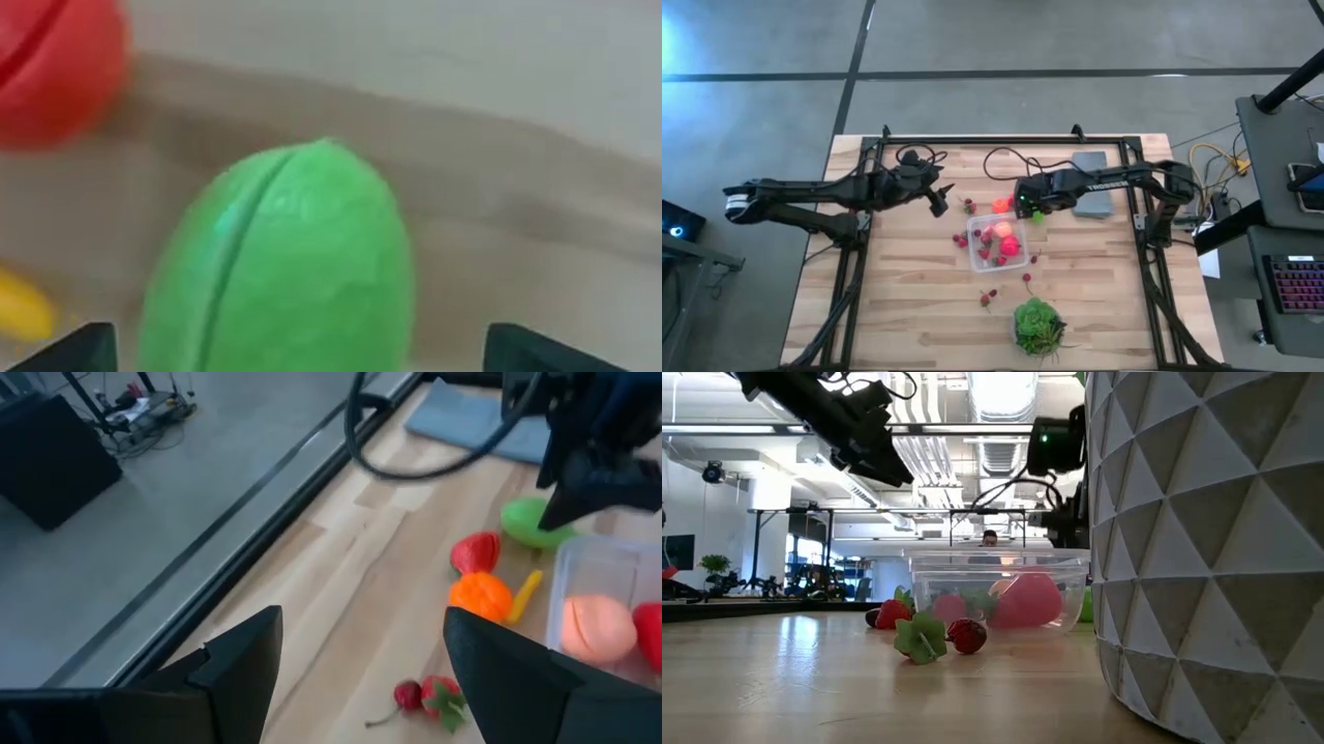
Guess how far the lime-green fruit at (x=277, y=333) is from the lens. 4.1 inches
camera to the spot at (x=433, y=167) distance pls 5.8 inches
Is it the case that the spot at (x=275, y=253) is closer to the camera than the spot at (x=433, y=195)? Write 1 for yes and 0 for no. 1
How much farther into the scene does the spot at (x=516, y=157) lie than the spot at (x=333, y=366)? 1.6 inches
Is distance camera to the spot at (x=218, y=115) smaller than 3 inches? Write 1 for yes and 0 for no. 0
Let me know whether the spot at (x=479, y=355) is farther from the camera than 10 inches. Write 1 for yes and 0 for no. 0
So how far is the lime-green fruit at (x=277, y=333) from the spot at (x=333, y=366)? 0.5 inches
